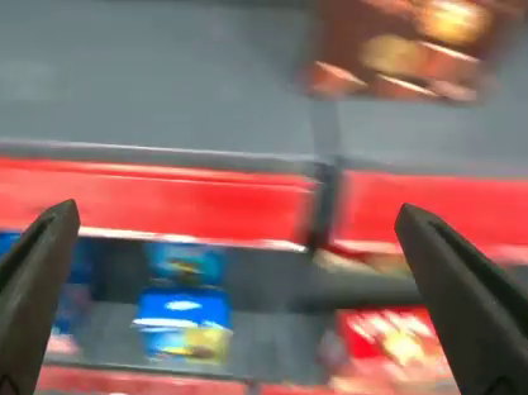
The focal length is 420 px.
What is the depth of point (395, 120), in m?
0.21
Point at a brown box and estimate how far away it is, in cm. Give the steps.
Position in the image: (405, 50)
Edges: (318, 50), (500, 50)
Apparent size = 500 - 318 = 182 px
Real size ~ 8.5 cm
Distance = focal length * real size / apparent size = 420 * 8.5 / 182 = 19.6 cm
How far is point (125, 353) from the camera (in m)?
0.55
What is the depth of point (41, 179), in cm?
21.2
